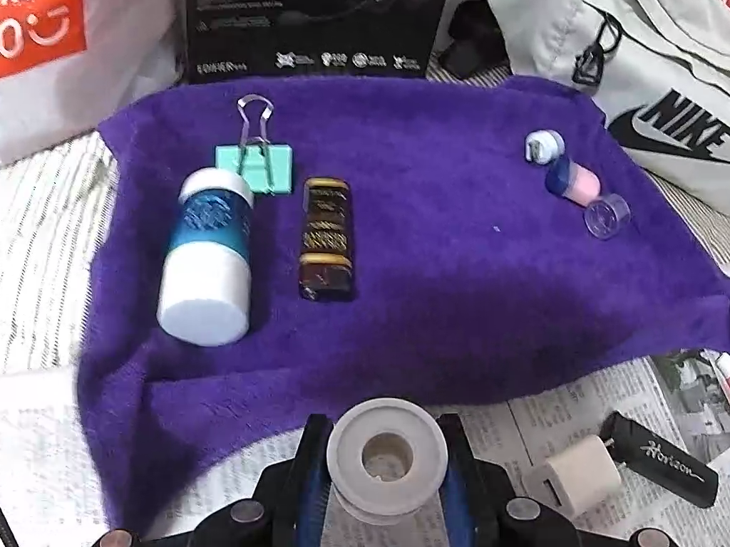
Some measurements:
The gripper is over the white tape roll and must go to the green binder clip. Which way across the image should it move, right or left?

Left

If the green binder clip gets towed away from the middle of the image, which side goes last, left or right?

Right

If y increases upward from the bottom of the image, is the y of the white tape roll minus the y of the brown lighter positive or negative?

Negative

In a camera frame with z pointing forward, is the z-offset from the green binder clip to the white tape roll negative or positive?

Negative

